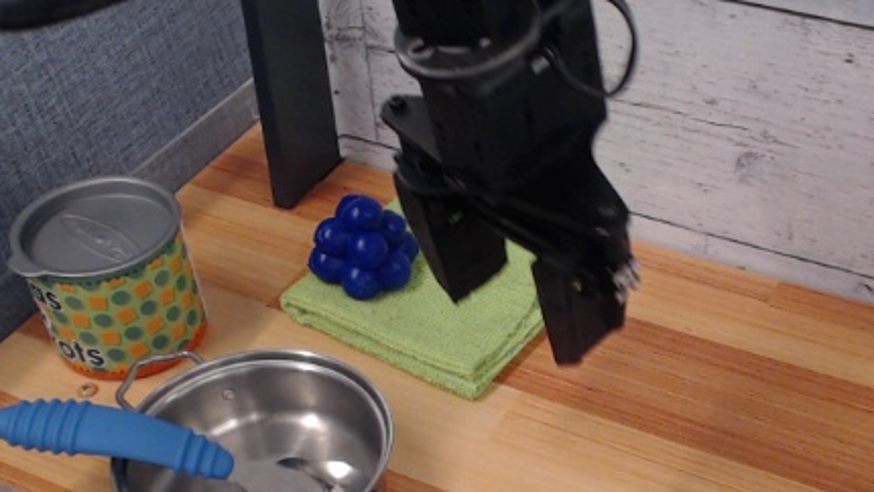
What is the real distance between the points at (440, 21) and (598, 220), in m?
0.067
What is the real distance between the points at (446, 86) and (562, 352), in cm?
9.2
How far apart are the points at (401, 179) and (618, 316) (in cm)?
8.2
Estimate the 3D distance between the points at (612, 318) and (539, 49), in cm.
9.3
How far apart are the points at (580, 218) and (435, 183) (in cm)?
6.9
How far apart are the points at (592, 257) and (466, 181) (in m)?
0.043
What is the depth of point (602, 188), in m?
0.350
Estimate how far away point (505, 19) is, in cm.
32.3
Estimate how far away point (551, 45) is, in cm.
34.0
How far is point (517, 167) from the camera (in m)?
0.355
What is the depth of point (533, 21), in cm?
32.8
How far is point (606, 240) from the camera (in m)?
0.347
